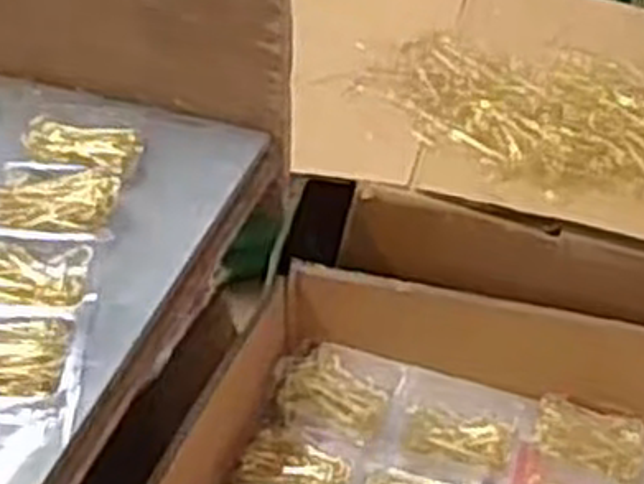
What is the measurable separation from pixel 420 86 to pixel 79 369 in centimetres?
48.0

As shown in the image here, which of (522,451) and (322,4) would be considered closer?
(522,451)

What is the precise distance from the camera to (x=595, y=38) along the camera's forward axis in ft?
3.52

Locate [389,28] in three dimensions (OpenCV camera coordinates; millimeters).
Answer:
(60, -188, 1051)

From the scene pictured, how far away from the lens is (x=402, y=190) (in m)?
0.89

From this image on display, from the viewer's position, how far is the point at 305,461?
75.3 cm

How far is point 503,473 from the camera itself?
29.47 inches

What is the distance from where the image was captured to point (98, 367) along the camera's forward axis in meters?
0.62

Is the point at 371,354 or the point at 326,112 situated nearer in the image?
the point at 371,354

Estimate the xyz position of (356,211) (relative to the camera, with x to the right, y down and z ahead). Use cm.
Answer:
(2.6, -2.3, 88.6)

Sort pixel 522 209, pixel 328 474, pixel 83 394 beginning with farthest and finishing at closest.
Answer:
pixel 522 209
pixel 328 474
pixel 83 394

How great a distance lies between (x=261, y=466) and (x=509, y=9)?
53.9 centimetres

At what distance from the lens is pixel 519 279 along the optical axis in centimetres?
86.9

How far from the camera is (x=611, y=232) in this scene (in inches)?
34.27

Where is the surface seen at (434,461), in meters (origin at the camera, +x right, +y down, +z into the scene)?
(0.073, 0.143, 0.757)

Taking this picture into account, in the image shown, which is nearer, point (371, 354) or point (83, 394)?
point (83, 394)

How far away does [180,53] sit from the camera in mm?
785

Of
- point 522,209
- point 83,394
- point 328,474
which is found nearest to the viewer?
point 83,394

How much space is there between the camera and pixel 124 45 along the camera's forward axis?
0.81 metres

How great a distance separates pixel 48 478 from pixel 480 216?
1.340 ft

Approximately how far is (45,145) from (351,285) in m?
0.22

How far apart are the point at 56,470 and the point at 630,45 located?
708 millimetres

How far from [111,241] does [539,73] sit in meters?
0.45
